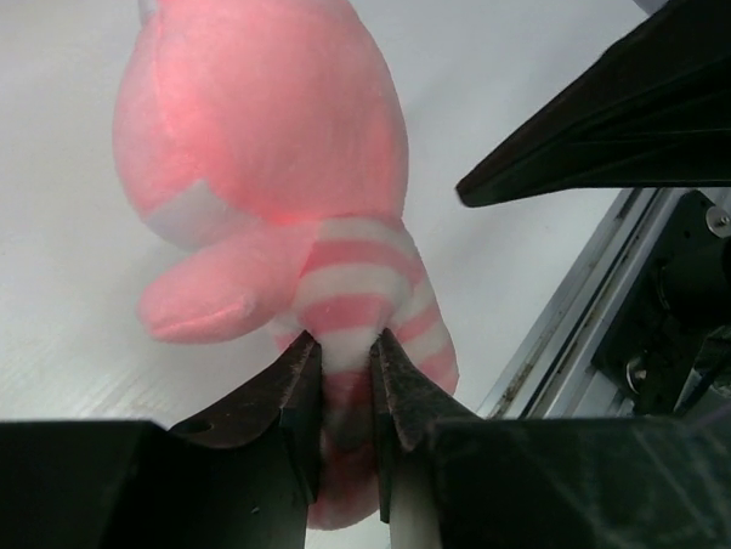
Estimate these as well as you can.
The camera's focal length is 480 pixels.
[request] Pick the farther one: pixel (301, 380) or the pig @ (267, 167). Tell me briefly.
[reply] The pig @ (267, 167), I'd say.
[request] Let me know the depth of pixel (84, 109). Tell me briefly.
[reply] That's 29.0 centimeters.
[request] Measure how far pixel (119, 272) and the pig @ (267, 167) are from each other. Tell me briefly.
[reply] roughly 18.0 centimeters
[request] Estimate the distance from the camera to pixel (504, 249). Tell me briefly.
[reply] It's 35.0 centimeters away.
[request] What's the depth to pixel (402, 391)? Tell me briefly.
[reply] Roughly 9.0 centimeters from the viewpoint.
[request] nearer the camera? pixel (548, 328) or pixel (119, 272)
Tell me briefly.
[reply] The nearer one is pixel (119, 272).
[request] Estimate how far from the lens pixel (290, 129) is. Tell me briefly.
[reply] Depth: 13.6 centimeters.
